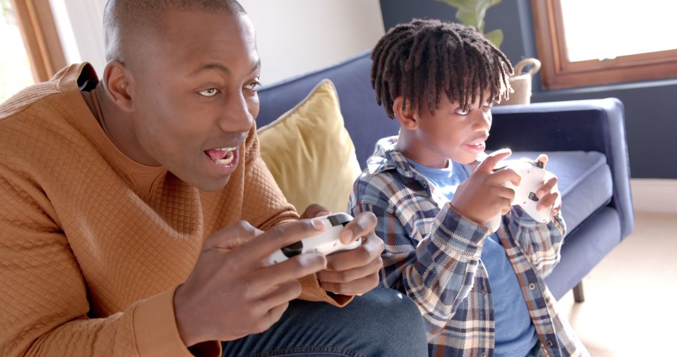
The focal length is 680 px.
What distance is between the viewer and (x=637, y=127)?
287 cm

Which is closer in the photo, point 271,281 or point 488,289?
point 271,281

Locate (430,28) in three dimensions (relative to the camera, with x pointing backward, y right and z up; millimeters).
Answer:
(-1473, 198, 324)

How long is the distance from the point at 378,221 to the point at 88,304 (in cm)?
56

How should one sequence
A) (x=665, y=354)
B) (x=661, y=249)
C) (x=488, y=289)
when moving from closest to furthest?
1. (x=488, y=289)
2. (x=665, y=354)
3. (x=661, y=249)

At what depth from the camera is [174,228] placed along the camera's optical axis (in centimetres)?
118

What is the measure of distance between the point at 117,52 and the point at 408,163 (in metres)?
0.63

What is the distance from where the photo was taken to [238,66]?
1.03m

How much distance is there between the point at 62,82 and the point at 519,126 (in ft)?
5.07

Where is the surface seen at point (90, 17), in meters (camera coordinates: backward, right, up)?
(-2.08, -0.76, 0.49)

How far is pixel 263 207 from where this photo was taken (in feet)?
4.25

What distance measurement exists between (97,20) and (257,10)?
71 cm

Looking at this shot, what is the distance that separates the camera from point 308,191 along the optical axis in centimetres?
167

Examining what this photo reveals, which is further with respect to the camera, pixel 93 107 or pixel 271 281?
pixel 93 107

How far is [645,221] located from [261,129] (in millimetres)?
1854

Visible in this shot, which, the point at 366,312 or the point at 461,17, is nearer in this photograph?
the point at 366,312

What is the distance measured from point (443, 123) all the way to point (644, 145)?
71.1 inches

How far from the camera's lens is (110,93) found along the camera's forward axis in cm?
109

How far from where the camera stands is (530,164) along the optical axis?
1.38m

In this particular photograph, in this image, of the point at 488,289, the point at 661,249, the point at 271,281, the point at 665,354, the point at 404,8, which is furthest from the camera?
the point at 404,8

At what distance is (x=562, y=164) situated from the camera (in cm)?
208

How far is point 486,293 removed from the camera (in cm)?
137

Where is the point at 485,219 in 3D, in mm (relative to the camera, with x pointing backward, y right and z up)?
(-1276, 273, -76)
